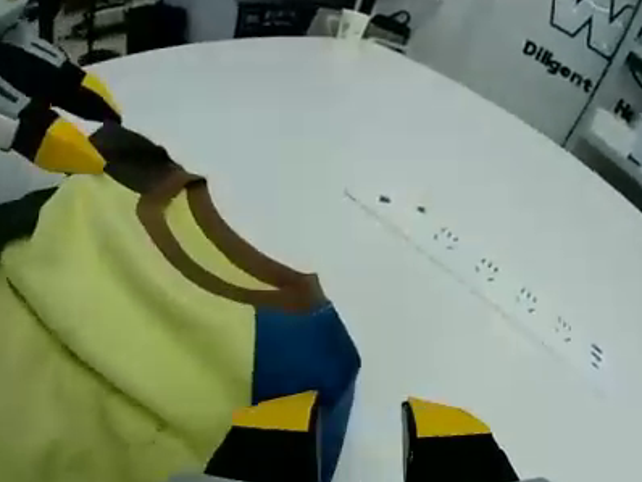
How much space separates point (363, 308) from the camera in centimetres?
20.0

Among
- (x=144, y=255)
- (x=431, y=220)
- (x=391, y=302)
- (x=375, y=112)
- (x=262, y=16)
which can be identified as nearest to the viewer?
(x=144, y=255)

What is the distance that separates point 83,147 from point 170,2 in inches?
98.82

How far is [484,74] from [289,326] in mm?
2439

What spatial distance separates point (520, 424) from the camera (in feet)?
0.515

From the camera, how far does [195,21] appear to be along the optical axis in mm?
1751

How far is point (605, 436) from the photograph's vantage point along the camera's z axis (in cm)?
15.0

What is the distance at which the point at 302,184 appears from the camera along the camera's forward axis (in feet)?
0.896

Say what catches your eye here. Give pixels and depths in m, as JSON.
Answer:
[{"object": "brown ribbed collar", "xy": [207, 250], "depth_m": 0.199}]

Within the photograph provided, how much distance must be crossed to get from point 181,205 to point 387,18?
6.700 ft

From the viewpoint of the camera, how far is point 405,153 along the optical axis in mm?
354

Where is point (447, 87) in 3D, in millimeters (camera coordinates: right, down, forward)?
(263, -329, 638)

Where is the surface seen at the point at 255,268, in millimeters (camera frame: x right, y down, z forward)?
(-39, 16, 201)

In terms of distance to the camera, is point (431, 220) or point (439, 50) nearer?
point (431, 220)

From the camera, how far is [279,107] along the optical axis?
14.57 inches

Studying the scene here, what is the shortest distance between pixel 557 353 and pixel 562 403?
0.043 m

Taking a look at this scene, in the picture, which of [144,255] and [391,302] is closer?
[144,255]

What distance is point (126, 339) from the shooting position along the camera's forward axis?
13.4 cm
